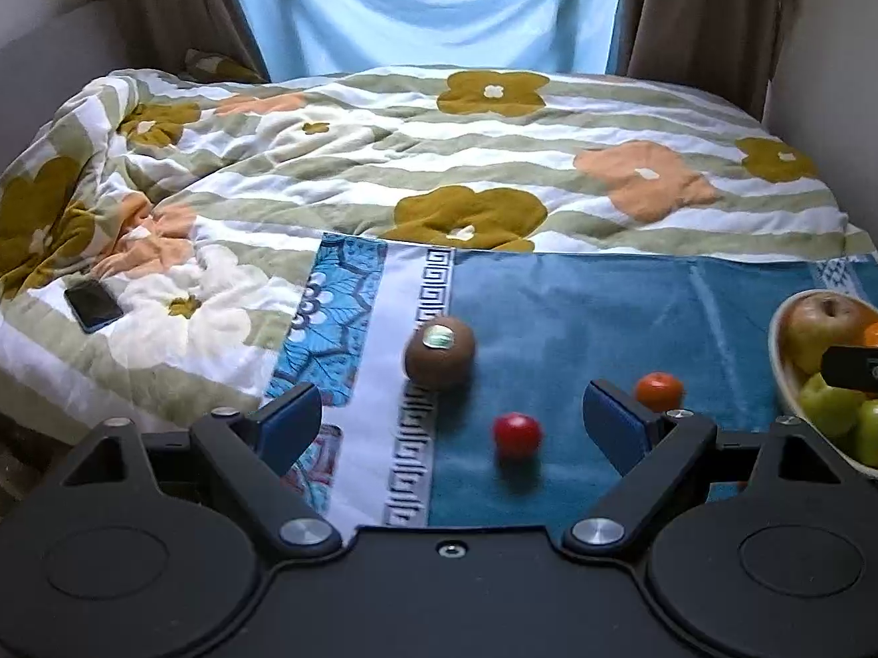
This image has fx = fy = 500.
Q: What's the camera depth reading for the bowl?
A: 0.325 m
Q: width of the small red fruit at x=518, y=435?
A: 0.032 m
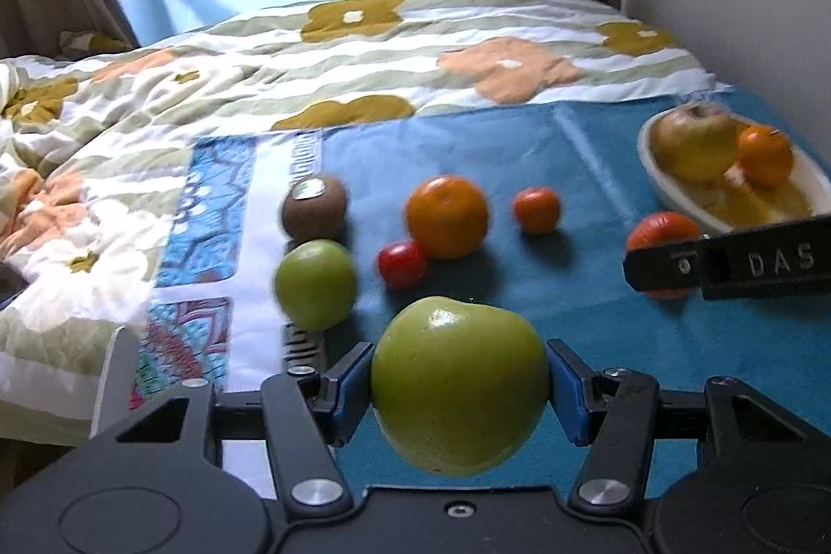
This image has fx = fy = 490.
Q: What's the camera depth reading for the orange at x=445, y=212?
A: 0.313 m
Q: width of the green apple at x=460, y=377?
A: 0.046 m
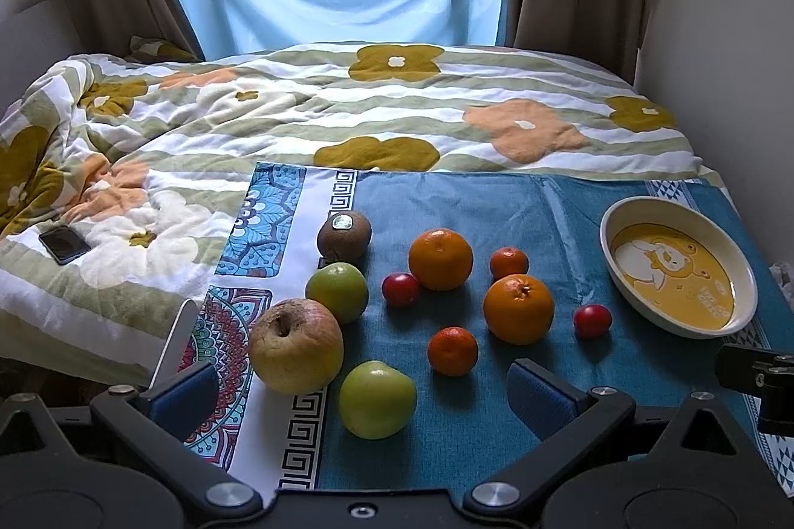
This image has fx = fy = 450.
Q: What's the camera depth reading for the phone?
A: 0.785 m
